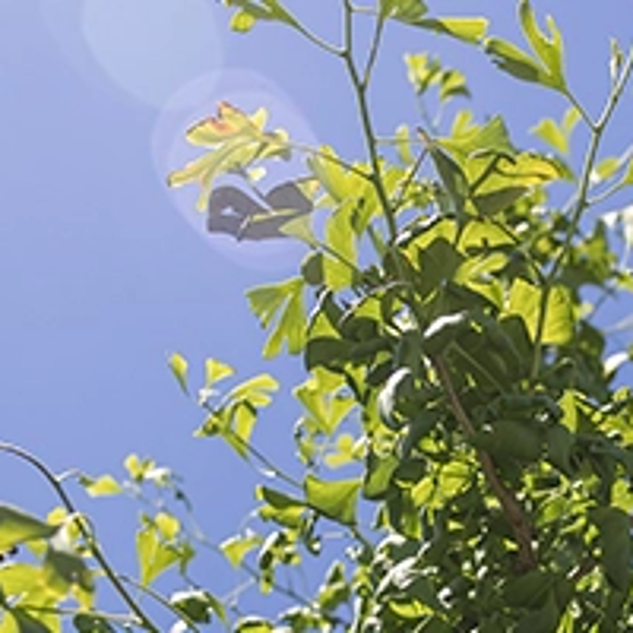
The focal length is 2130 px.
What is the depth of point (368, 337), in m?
1.155
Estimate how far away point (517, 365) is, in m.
1.183
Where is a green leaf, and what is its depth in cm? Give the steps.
Pixel: (229, 147)
Edges: (169, 185), (283, 131)
Size in pixels = √((283 − 169)² + (185 − 131)²) = 126 px
Actual size ≈ 6.9 cm
Distance = focal length × actual size / size in pixels = 2130 × 6.9 / 126 = 116.6 cm
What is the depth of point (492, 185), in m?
1.190
